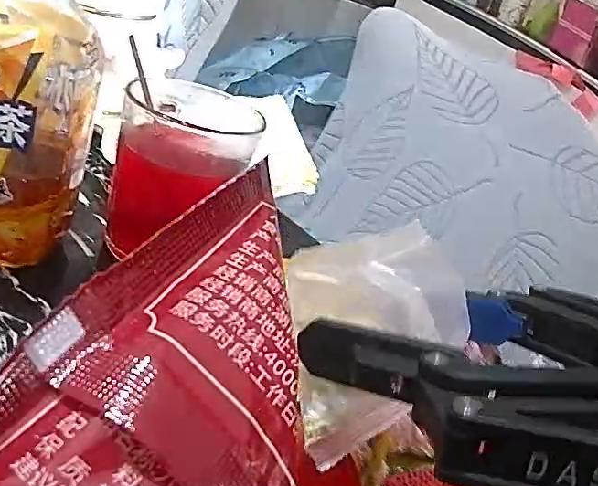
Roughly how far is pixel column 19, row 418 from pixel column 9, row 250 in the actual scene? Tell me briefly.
I'd say 10.2in.

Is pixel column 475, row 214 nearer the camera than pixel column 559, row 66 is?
yep

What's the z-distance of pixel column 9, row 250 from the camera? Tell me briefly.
I'd say 11.3in.

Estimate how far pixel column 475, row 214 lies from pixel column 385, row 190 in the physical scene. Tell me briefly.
Close to 4.4in.

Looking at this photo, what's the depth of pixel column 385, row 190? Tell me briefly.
26.5in.

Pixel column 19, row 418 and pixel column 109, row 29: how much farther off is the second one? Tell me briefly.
By about 14.6in.

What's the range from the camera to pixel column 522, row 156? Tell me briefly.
I'd say 24.6in.

